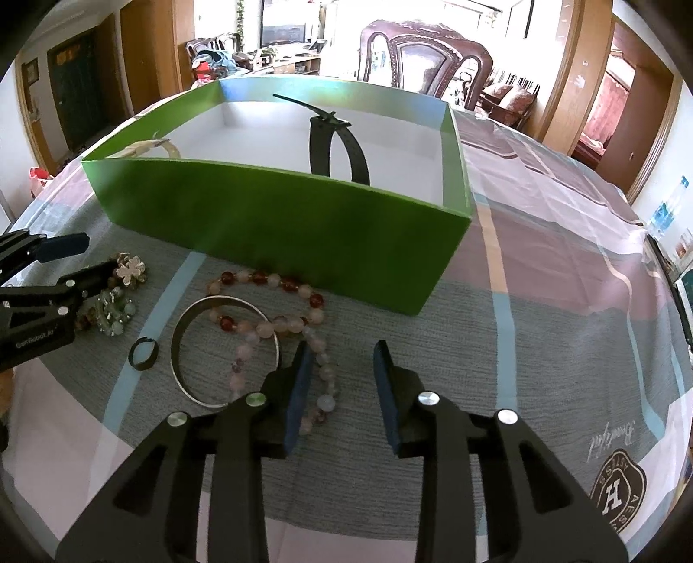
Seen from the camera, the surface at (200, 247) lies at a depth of 16 cm.
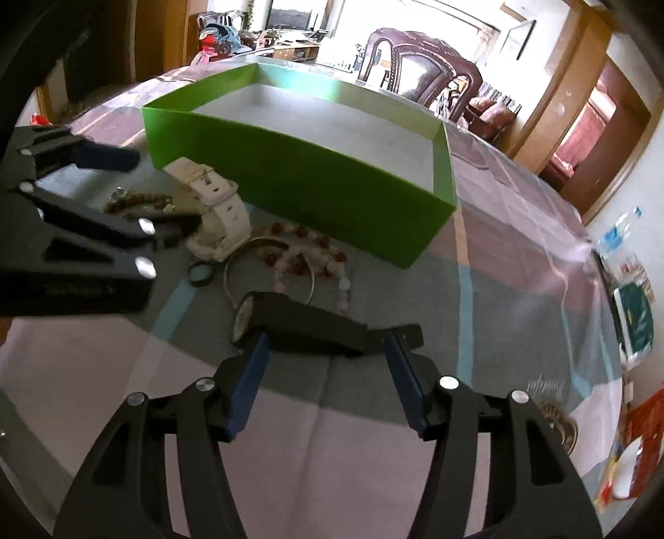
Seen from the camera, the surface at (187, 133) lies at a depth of 16 cm.
